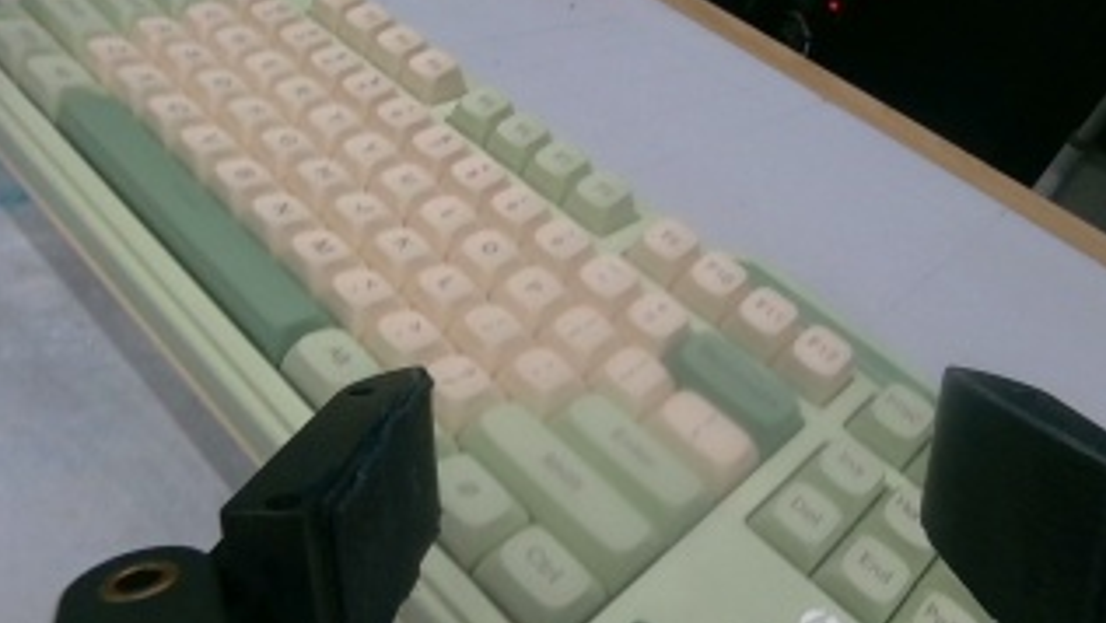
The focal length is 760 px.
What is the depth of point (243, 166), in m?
0.215
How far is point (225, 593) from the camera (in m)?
0.066
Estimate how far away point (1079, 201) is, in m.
1.480
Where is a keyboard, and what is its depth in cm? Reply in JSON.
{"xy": [691, 617], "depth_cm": 16.1}
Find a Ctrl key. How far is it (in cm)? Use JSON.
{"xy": [544, 589], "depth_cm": 15.0}
